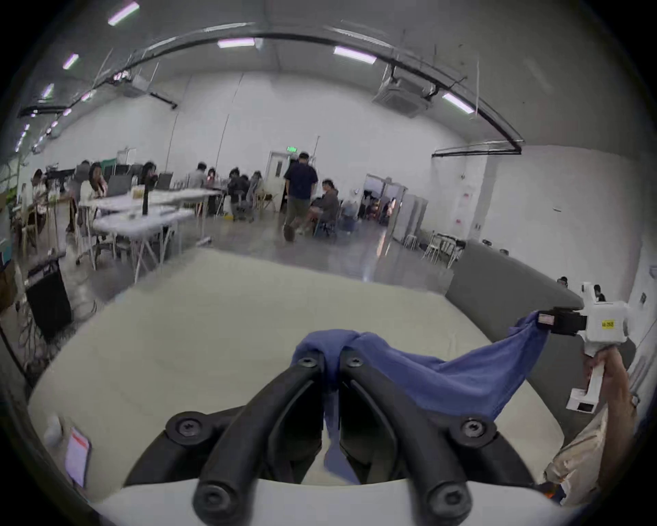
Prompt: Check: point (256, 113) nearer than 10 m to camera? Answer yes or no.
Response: yes

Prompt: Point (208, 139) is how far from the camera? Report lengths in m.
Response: 5.34 m

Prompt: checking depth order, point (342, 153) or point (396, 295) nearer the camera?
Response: point (396, 295)

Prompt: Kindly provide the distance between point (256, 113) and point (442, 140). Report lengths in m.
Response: 7.30 m

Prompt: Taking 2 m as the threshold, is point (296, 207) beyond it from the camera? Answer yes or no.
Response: yes

